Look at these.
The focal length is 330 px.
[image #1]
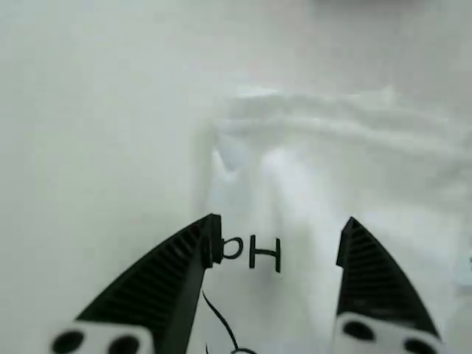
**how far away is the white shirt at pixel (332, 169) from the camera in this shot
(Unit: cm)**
19.0

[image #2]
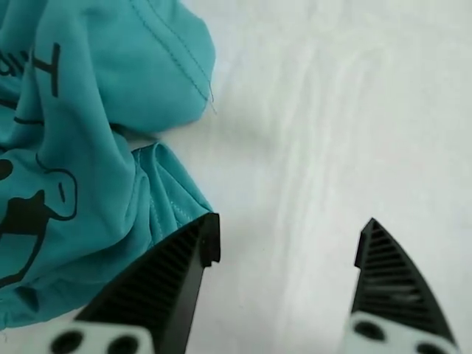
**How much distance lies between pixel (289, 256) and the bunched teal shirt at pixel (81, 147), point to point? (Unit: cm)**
11.6

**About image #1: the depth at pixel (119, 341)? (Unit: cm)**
7.3

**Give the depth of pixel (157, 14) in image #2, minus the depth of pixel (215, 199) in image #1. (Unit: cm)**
-8.1

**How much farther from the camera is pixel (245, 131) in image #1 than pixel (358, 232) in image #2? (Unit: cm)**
2.6

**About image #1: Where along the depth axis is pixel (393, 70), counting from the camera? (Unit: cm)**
17.3

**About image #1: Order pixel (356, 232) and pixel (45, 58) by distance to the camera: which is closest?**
pixel (356, 232)

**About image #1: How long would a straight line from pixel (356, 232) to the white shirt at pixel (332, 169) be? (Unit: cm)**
7.9

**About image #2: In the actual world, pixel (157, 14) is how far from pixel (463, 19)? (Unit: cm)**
13.1

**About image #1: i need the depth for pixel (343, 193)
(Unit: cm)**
19.1

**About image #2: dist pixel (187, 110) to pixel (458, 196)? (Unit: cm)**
13.7

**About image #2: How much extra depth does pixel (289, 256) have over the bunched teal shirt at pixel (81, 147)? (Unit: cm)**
4.7

